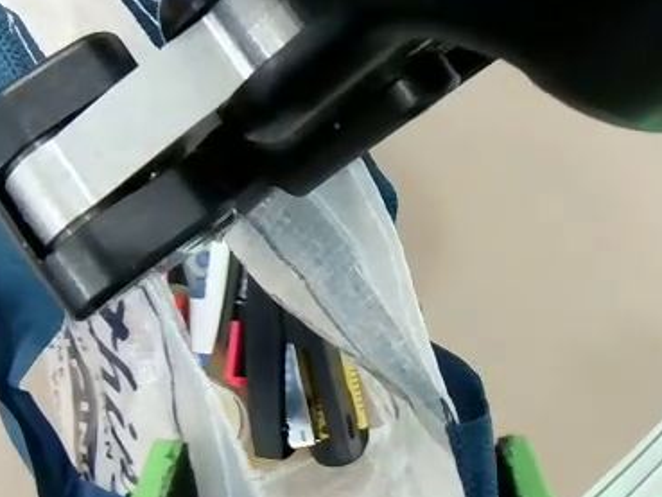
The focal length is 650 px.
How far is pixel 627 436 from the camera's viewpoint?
1.546 ft

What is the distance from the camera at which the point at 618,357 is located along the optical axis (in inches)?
18.68

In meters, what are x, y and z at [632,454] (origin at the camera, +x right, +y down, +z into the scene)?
(0.269, 0.184, 0.520)

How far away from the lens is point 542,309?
1.495ft

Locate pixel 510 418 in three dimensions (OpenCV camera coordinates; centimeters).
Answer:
(12.7, 12.0, 43.7)

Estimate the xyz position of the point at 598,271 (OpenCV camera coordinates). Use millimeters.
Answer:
(207, 17, 476)

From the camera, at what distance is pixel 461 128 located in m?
0.451

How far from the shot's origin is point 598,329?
471 millimetres

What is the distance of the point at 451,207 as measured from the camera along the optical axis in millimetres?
440

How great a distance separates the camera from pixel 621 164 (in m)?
0.497

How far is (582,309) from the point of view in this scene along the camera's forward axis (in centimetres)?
46.8

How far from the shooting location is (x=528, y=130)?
469 mm
